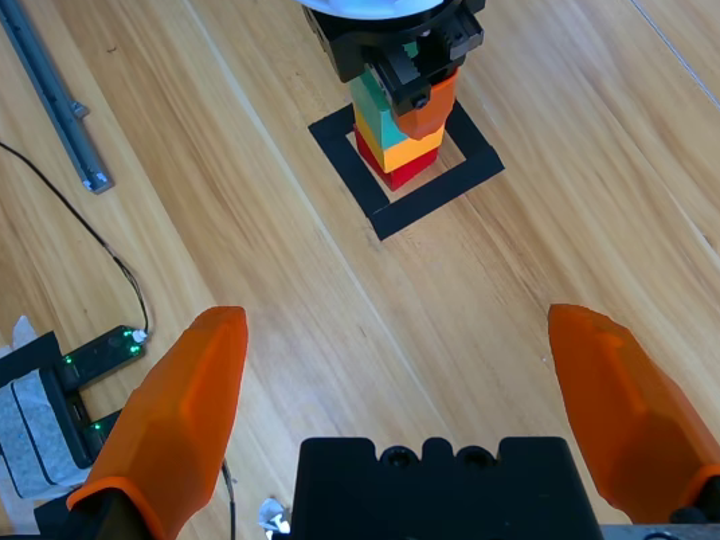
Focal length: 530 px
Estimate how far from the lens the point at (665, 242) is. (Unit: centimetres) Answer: 35.2 centimetres
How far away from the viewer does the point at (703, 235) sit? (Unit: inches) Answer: 13.8 inches
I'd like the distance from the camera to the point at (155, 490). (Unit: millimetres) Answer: 90 millimetres
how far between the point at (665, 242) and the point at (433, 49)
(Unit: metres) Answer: 0.243 metres
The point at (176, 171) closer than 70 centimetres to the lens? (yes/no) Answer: yes
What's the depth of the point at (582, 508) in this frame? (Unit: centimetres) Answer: 7.0 centimetres
